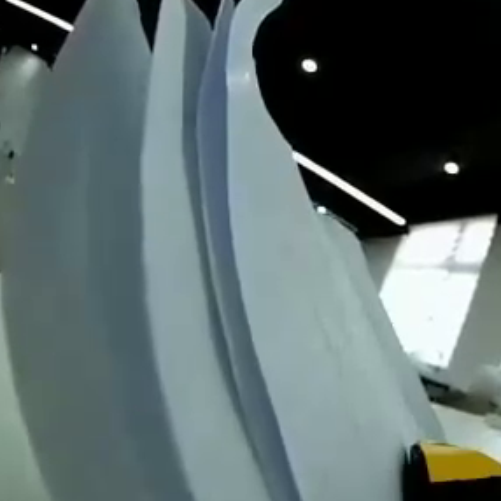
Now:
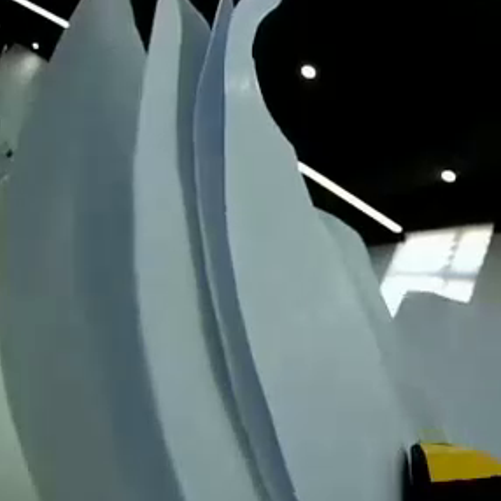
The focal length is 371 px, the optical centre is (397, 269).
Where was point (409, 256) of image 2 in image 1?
[413, 248]
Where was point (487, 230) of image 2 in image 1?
[491, 221]
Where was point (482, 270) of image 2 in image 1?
[486, 262]
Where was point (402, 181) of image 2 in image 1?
[404, 173]
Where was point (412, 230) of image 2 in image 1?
[416, 222]
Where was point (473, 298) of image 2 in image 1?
[478, 290]
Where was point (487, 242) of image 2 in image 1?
[491, 234]
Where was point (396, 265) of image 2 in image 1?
[400, 258]
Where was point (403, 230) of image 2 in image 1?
[407, 222]
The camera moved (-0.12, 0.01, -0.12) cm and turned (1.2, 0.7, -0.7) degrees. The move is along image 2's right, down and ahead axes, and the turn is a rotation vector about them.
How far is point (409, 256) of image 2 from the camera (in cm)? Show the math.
Match in image 1: (413, 248)
Lens distortion: small
Corrected for the turn = (413, 248) rotated by (-1.2, -0.7, 0.7) degrees = (409, 256)
Parallax in x = 409 - 409 = 0 px, too small to triangulate
Depth ≈ 506.9 cm
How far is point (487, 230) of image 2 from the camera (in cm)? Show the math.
Match in image 1: (491, 221)
Lens distortion: small
Corrected for the turn = (491, 221) rotated by (-1.2, -0.7, 0.7) degrees = (486, 230)
Parallax in x = 486 - 487 = -1 px, too small to triangulate
Depth ≈ 407.7 cm
